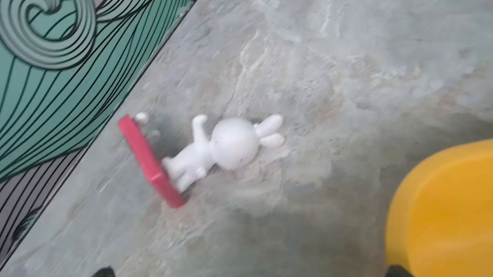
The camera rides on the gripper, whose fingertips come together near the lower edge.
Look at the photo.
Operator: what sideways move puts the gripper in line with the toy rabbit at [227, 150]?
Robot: Just about 1.6 centimeters left.
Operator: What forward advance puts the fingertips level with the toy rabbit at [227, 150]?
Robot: The toy rabbit at [227, 150]: 10.8 centimeters.
